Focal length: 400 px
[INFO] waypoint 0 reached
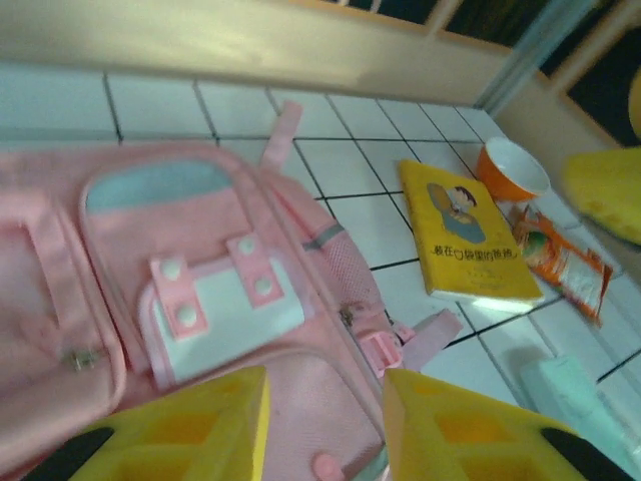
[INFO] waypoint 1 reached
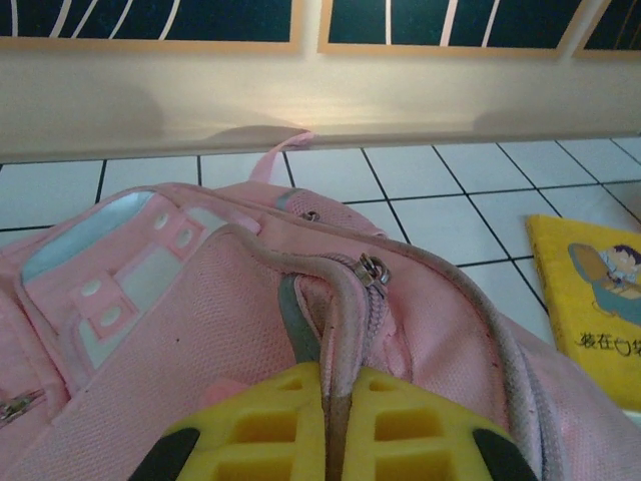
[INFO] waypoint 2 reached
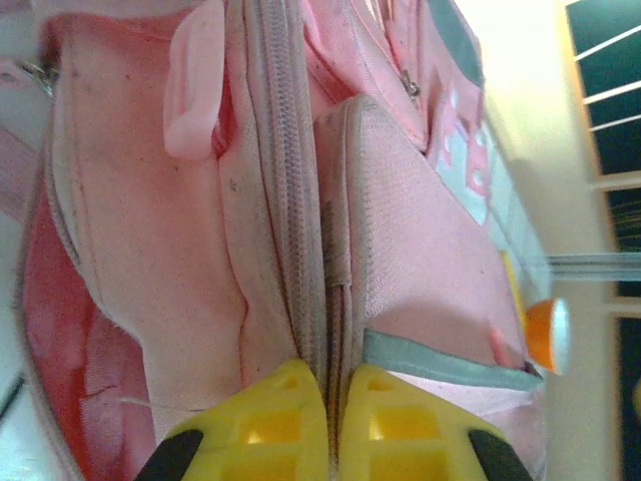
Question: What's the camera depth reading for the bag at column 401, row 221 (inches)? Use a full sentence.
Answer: Along the camera's viewing axis, the bag at column 401, row 221 is 5.1 inches out.

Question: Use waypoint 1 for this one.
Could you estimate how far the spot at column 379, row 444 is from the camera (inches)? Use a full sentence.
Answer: From where the picture was taken, the spot at column 379, row 444 is about 2.4 inches away.

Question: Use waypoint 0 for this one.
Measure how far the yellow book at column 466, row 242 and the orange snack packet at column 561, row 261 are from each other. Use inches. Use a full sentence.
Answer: Measured in 3D, the distance from the yellow book at column 466, row 242 to the orange snack packet at column 561, row 261 is 5.8 inches.

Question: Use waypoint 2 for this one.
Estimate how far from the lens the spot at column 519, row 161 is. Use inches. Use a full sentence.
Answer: The distance between the camera and the spot at column 519, row 161 comes out to 25.5 inches.

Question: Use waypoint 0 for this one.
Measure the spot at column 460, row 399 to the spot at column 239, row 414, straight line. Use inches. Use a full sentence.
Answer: As the crow flies, the spot at column 460, row 399 to the spot at column 239, row 414 is 1.6 inches.

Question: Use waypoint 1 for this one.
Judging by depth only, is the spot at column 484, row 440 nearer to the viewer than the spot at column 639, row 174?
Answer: Yes

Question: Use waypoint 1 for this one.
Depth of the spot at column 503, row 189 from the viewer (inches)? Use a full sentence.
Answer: The range from the camera to the spot at column 503, row 189 is 18.8 inches.

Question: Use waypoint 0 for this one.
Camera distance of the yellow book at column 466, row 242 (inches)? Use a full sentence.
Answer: Looking through the camera, the yellow book at column 466, row 242 is about 19.3 inches away.

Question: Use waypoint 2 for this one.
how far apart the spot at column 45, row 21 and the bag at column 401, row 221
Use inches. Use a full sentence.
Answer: The distance from the spot at column 45, row 21 to the bag at column 401, row 221 is 5.3 inches.

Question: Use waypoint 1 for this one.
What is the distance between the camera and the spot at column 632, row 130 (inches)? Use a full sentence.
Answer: From the look of it, the spot at column 632, row 130 is 25.5 inches from the camera.

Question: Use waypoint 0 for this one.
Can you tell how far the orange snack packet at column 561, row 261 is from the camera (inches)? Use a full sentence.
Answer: The estimated depth of the orange snack packet at column 561, row 261 from the camera is 20.6 inches.

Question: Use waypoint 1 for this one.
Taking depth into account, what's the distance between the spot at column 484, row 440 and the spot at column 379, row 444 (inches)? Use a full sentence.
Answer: Going straight from the spot at column 484, row 440 to the spot at column 379, row 444 covers 0.6 inches.

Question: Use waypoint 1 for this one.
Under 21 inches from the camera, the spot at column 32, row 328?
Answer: Yes

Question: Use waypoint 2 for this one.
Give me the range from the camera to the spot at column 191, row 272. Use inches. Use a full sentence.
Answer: The image puts the spot at column 191, row 272 at a depth of 4.8 inches.

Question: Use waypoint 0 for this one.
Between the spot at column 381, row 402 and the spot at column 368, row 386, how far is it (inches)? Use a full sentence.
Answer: Measured point to point, the spot at column 368, row 386 and the spot at column 381, row 402 are 0.6 inches apart.

